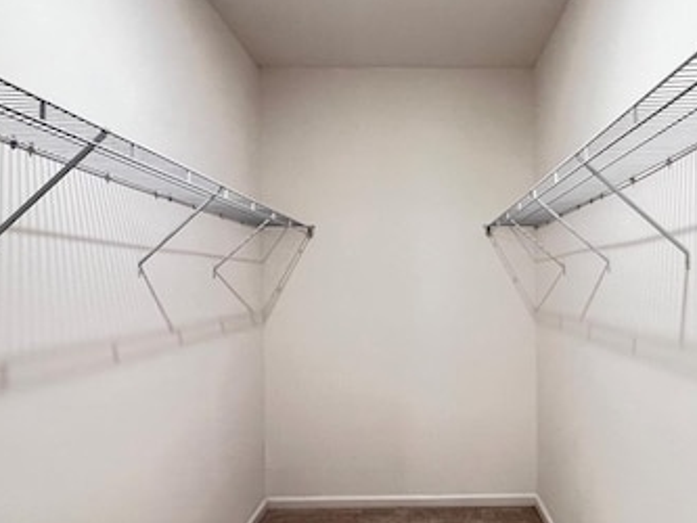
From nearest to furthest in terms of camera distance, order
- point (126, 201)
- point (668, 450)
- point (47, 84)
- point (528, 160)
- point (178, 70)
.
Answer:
point (668, 450) → point (47, 84) → point (126, 201) → point (178, 70) → point (528, 160)

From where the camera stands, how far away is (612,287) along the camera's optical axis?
1.69 meters

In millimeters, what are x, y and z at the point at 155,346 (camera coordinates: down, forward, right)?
(317, 1961, -666)

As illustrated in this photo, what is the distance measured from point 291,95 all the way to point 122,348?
2016 mm

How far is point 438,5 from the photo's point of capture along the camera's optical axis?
2.45 metres

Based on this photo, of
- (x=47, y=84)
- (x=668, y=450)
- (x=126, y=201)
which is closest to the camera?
(x=668, y=450)

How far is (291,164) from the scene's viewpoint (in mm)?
3216

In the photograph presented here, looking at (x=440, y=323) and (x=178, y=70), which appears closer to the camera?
(x=178, y=70)

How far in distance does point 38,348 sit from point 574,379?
198cm

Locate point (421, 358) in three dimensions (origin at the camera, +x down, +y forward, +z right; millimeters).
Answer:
(610, 3035, 483)

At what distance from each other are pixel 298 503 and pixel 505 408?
4.62 feet

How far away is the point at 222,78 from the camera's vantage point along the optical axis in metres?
2.72

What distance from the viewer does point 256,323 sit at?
10.0 ft

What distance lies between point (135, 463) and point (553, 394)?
1.94 metres

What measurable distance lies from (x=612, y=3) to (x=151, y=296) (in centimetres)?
200

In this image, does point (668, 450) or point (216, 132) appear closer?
point (668, 450)

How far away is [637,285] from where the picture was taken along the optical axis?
1476 mm

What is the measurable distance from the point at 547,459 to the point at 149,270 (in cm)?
221

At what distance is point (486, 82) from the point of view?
10.1 ft

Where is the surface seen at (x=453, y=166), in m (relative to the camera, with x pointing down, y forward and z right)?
(-0.58, 3.07, 0.68)

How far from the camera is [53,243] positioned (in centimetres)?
149

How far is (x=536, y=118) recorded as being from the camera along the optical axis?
9.68ft

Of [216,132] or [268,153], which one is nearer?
[216,132]
